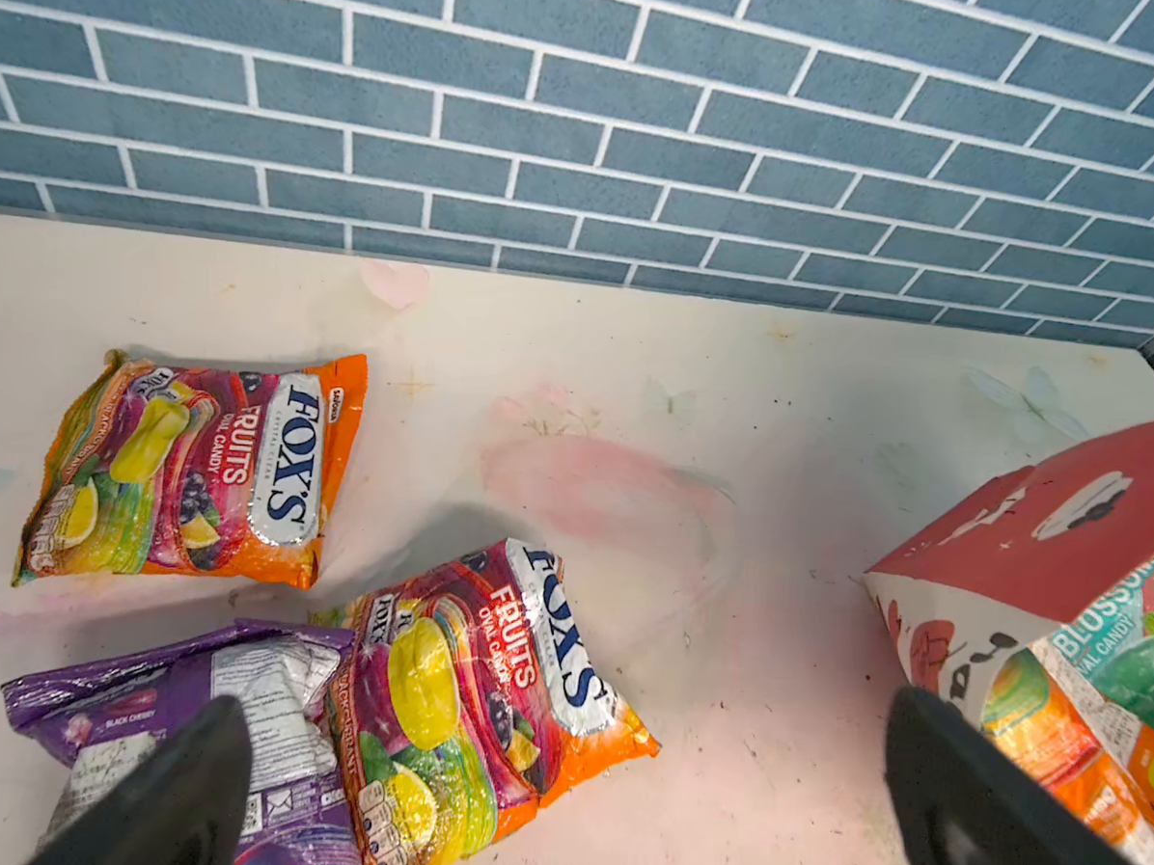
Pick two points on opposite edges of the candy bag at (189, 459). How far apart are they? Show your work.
Physical size ≈ 11.0 cm
Edges: (188, 573), (191, 368)
Apparent size = √((191 - 188)² + (573 - 368)²) = 205 px
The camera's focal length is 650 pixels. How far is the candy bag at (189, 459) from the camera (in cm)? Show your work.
Distance = focal length × physical size / apparent size = 650 × 11.0 / 205 = 34.9 cm
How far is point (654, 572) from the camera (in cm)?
41.0
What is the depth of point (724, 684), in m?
0.378
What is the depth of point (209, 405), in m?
0.365
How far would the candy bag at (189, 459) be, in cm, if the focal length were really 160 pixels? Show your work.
Distance = focal length × physical size / apparent size = 160 × 11.0 / 205 = 8.6 cm
